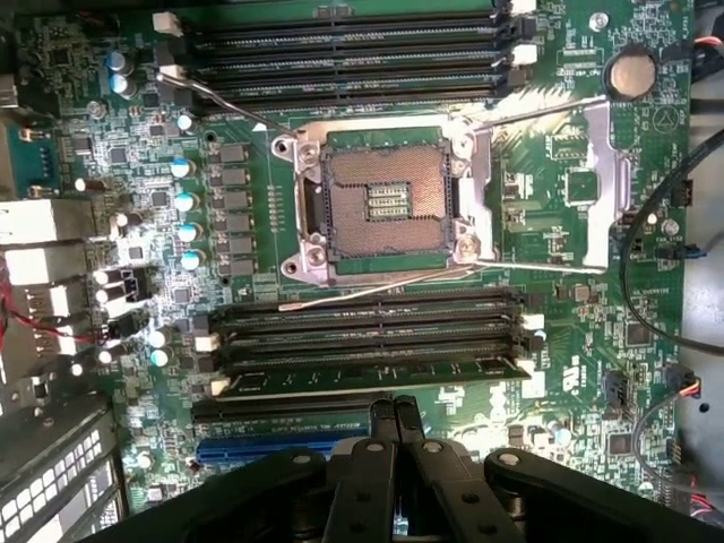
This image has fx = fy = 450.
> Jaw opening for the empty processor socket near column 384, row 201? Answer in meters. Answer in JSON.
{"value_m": 0.056}
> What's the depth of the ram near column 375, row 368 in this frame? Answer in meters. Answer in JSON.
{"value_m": 0.211}
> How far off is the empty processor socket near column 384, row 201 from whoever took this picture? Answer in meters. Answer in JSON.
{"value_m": 0.206}
